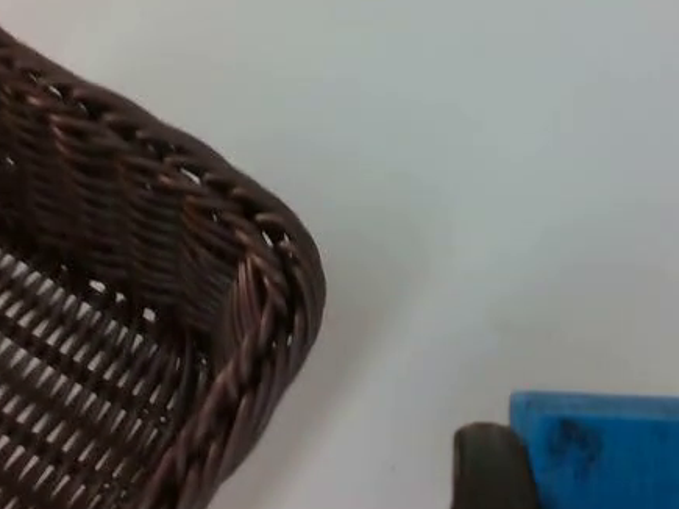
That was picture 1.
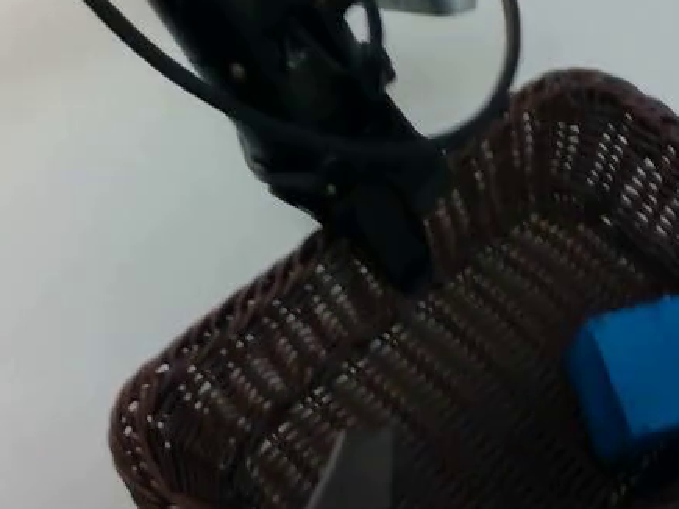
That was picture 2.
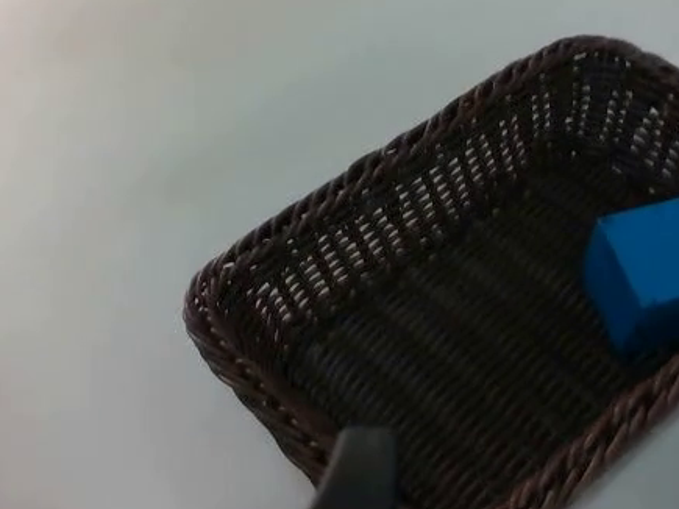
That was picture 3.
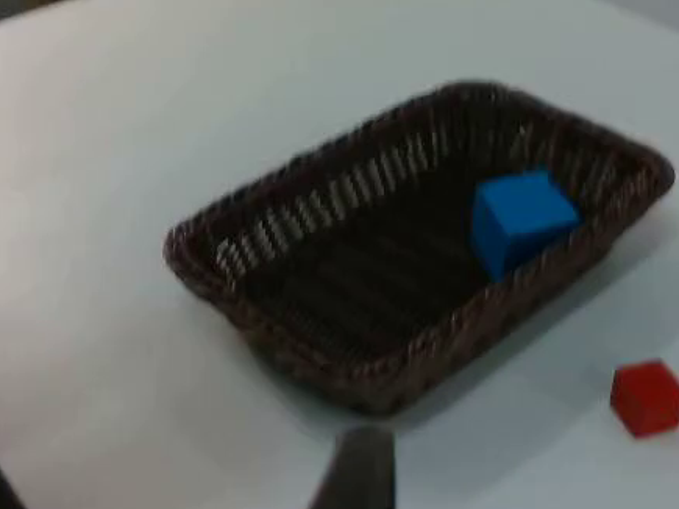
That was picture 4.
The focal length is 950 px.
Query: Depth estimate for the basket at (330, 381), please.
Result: 19.2 inches
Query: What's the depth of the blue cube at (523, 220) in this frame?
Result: 22.7 inches
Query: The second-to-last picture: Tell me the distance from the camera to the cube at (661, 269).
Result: 17.1 inches
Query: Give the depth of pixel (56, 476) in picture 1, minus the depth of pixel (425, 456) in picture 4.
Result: -5.5 inches
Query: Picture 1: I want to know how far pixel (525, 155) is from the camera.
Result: 18.6 inches
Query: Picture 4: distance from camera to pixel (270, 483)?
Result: 20.3 inches
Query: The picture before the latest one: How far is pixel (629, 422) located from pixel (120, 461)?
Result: 9.4 inches
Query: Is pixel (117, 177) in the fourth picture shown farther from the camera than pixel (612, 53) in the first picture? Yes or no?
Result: yes
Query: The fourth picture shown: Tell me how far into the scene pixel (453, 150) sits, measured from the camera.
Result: 28.0 inches
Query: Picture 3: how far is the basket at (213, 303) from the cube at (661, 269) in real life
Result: 8.1 inches
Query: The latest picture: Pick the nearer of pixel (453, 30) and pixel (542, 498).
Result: pixel (542, 498)
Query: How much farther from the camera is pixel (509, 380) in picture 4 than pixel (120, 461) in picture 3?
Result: 3.9 inches
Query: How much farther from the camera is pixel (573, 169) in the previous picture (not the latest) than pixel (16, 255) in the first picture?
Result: 4.2 inches
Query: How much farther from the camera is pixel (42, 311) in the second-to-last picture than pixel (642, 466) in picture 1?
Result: 16.6 inches
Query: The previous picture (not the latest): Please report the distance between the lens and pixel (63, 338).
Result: 20.2 inches
